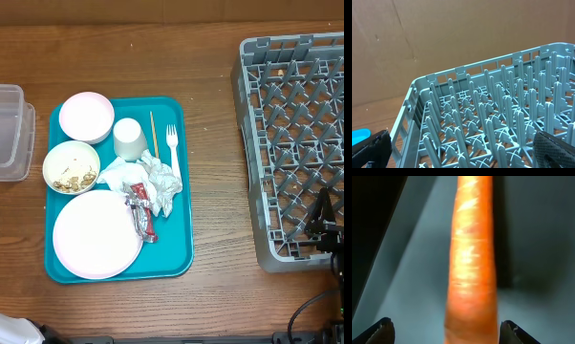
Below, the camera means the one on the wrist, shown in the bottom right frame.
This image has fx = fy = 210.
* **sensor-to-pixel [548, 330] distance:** 12.5 cm
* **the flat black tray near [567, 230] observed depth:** 10.9 cm
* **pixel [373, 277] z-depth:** 12.9 cm
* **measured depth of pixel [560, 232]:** 11.0 cm
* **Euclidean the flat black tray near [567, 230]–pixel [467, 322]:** 6.8 cm
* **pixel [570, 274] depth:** 11.4 cm
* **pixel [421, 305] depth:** 13.0 cm
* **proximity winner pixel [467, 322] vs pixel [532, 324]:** pixel [467, 322]
